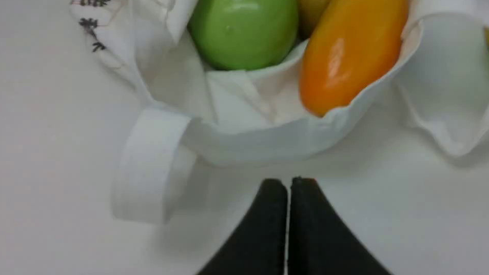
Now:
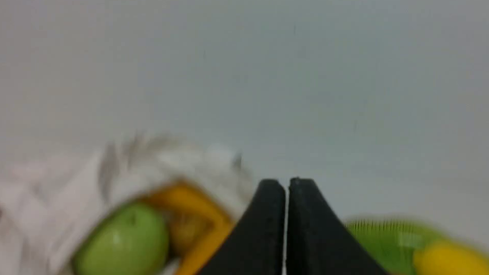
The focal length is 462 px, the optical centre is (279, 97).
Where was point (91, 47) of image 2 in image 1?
out of view
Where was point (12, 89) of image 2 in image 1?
out of view
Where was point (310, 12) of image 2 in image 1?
out of view
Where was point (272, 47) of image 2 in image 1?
out of view
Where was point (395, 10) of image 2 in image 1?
out of view
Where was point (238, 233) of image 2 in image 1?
on the gripper
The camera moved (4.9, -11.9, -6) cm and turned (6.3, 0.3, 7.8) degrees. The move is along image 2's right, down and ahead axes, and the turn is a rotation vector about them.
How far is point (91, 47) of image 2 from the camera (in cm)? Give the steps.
In image 1: out of view, so can't triangulate
Depth by eye ≈ 55.9 cm
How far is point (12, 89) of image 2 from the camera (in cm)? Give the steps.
In image 1: out of view, so can't triangulate
Depth by eye ≈ 57.3 cm
